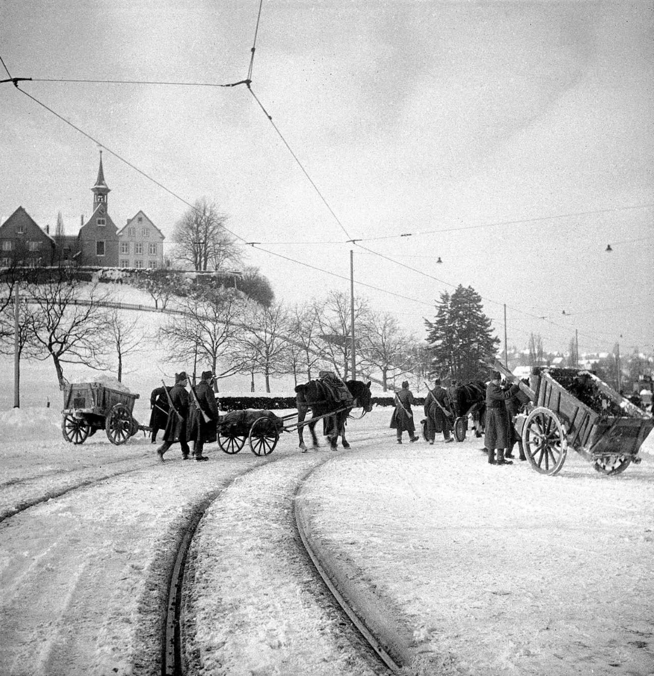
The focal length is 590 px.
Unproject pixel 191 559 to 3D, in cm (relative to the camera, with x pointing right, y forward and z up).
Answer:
(-116, 505, -191)

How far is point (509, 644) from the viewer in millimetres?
3365

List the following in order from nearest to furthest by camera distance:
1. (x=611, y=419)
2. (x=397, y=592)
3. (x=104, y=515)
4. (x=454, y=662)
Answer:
(x=454, y=662) < (x=397, y=592) < (x=104, y=515) < (x=611, y=419)

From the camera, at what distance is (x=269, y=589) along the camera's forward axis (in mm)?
4289

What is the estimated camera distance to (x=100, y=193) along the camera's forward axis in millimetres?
59656

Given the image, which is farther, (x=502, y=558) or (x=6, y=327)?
(x=6, y=327)

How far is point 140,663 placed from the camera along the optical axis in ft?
10.4

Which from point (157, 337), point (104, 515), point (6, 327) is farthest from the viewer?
point (157, 337)

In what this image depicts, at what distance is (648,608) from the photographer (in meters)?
3.94

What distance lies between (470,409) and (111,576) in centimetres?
1463

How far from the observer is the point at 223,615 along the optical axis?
3816 mm

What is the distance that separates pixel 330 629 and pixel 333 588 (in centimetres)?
74

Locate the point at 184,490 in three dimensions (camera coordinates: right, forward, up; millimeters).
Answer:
(-2045, 8453, -2191)

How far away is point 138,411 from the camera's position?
94.2 ft

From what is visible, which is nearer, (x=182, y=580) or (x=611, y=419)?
(x=182, y=580)

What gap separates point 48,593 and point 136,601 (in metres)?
0.68

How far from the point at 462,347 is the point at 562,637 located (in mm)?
56345

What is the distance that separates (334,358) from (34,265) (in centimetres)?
2886

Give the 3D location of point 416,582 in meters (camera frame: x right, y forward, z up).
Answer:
(0.68, 4.47, -1.86)

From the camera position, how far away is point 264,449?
45.8ft

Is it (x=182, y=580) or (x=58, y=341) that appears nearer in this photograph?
(x=182, y=580)

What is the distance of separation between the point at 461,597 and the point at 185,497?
4682 millimetres

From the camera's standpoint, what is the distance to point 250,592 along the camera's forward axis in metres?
4.22
